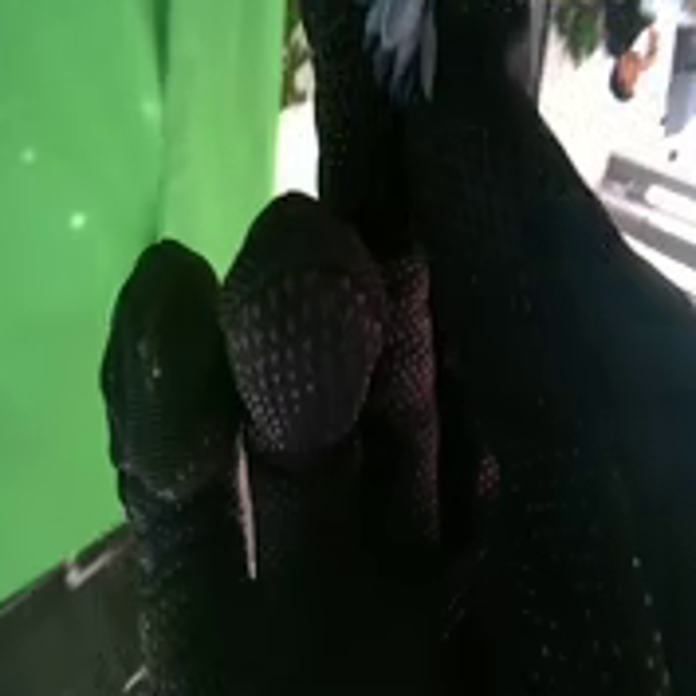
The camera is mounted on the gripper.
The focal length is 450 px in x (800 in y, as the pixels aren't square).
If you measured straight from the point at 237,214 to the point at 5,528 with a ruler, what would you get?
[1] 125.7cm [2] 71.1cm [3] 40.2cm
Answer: 2
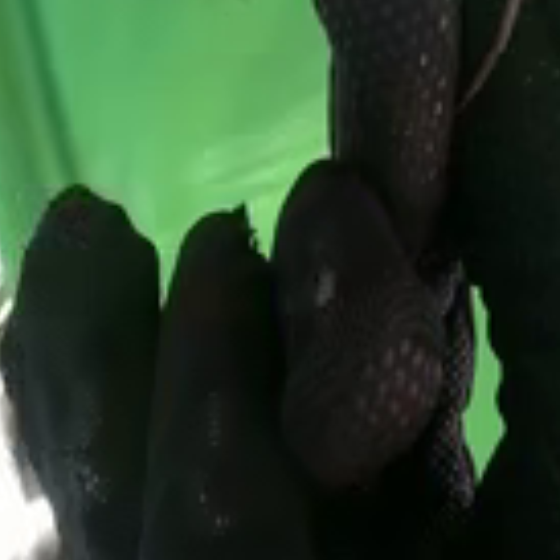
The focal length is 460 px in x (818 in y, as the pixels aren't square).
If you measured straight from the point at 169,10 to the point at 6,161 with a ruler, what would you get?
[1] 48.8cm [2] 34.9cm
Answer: 1
